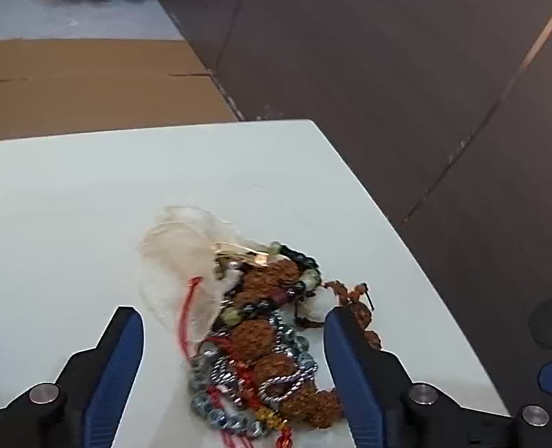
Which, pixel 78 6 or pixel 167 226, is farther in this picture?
pixel 78 6

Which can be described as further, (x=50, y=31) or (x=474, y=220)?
(x=50, y=31)

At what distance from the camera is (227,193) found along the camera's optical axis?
26.2 cm

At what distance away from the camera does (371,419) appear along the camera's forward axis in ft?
0.250

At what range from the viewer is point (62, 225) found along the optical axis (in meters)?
0.197

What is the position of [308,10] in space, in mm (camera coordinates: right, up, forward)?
(83, 469, 805)

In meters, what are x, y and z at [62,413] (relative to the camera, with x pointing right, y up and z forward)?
(-0.044, -0.041, 0.070)

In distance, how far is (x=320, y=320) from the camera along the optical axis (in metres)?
0.210

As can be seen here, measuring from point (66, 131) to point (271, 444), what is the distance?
2.844 ft

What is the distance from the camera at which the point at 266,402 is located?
167 mm

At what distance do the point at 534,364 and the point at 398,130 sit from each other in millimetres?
462

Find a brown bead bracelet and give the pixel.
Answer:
(281, 384)

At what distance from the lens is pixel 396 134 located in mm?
694

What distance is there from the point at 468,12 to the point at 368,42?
21.7cm

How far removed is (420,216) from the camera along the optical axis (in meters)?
0.679

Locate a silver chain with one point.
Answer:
(224,373)

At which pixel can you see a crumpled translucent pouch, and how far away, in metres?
(182,259), 0.207 metres

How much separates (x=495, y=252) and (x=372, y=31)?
449 millimetres

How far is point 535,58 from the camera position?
0.459m
